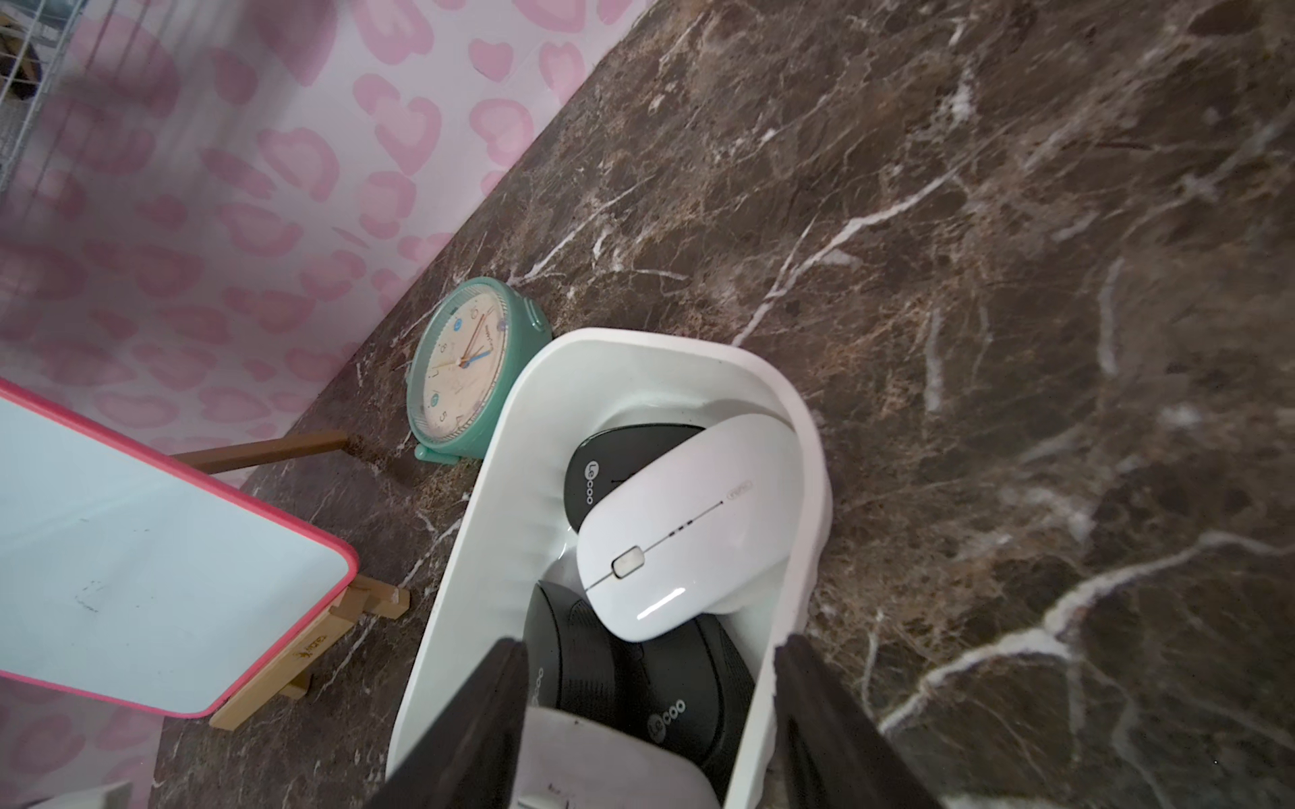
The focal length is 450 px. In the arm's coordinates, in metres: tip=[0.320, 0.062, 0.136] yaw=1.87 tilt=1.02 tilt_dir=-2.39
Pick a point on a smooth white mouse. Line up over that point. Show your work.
Smooth white mouse: at (695, 526)
Where the gripper would land: (818, 641)
Gap right in the picture ≈ -0.027 m
Gap up in the picture ≈ 0.039 m
Picture right, in the arm's axes = (cos(yaw), sin(yaw)) = (cos(1.87), sin(1.87)) = (-0.295, 0.956)
Picture up, in the arm's axes = (-sin(yaw), cos(yaw)) = (-0.956, -0.295)
Move = gap right · picture right + gap up · picture up = -0.027 · (-0.295, 0.956) + 0.039 · (-0.956, -0.295) = (-0.029, -0.037) m
Goal = tip + move = (0.320, 0.062) + (-0.029, -0.037) = (0.291, 0.025) m
Length of the move = √((-0.029)² + (-0.037)²) = 0.047 m
Lined up before the move (within 0.02 m)? 0.047 ≥ 0.02, so no
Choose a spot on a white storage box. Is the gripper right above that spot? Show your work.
White storage box: at (609, 377)
Where the gripper would land: (818, 641)
Gap right in the picture ≈ -0.076 m
Gap up in the picture ≈ 0.114 m
Picture right, in the arm's axes = (cos(yaw), sin(yaw)) = (cos(1.87), sin(1.87)) = (-0.295, 0.956)
Picture up, in the arm's axes = (-sin(yaw), cos(yaw)) = (-0.956, -0.295)
Move = gap right · picture right + gap up · picture up = -0.076 · (-0.295, 0.956) + 0.114 · (-0.956, -0.295) = (-0.087, -0.106) m
Goal = tip + move = (0.320, 0.062) + (-0.087, -0.106) = (0.233, -0.044) m
Length of the move = √((-0.087)² + (-0.106)²) = 0.137 m
Lined up (within 0.02 m)? 0.137 ≥ 0.02, so no
